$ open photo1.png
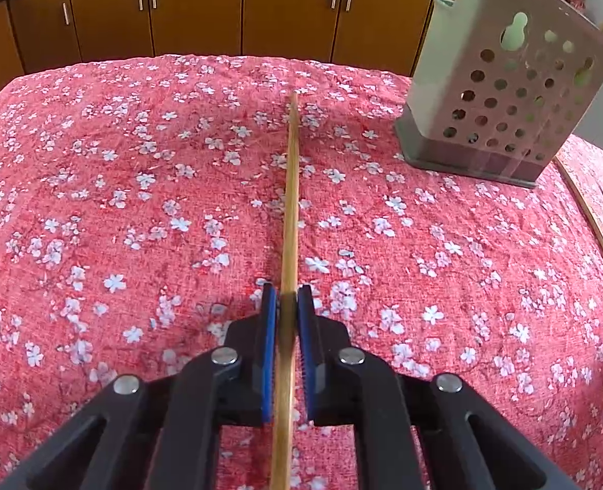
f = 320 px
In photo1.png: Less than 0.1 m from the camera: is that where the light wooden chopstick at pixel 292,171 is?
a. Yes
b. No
b
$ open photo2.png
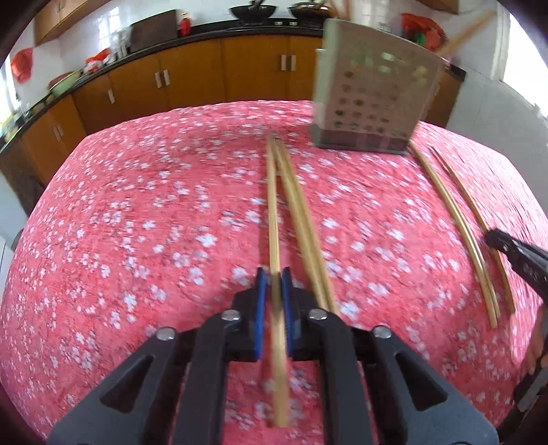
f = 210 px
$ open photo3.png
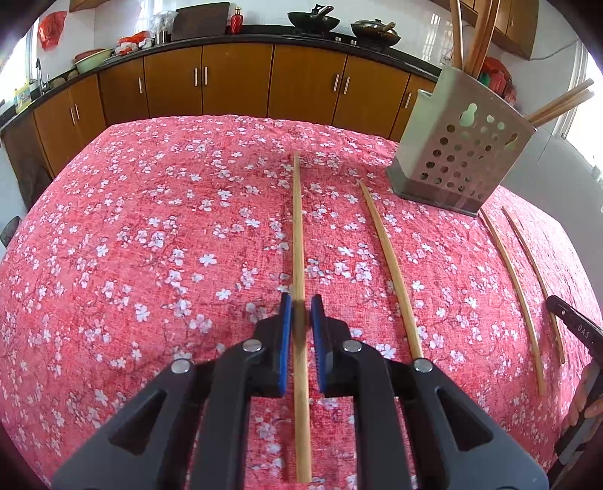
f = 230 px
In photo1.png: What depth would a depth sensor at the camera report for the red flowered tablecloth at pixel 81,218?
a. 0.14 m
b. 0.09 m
a
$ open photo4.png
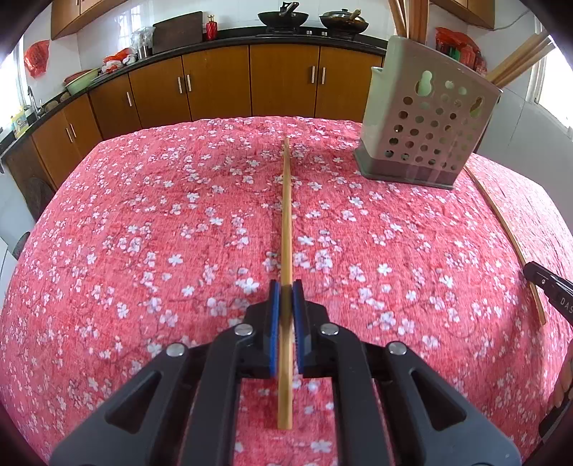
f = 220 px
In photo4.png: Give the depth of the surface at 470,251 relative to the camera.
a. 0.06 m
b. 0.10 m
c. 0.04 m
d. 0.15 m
d
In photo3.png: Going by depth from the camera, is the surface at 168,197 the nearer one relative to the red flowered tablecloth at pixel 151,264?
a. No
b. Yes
a
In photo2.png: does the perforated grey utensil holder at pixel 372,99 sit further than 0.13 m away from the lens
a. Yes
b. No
a
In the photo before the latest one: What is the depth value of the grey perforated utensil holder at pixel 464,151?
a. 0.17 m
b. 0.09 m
a
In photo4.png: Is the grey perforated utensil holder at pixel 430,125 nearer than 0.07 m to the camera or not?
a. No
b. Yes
a
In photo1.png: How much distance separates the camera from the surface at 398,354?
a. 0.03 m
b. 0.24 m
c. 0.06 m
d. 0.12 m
d
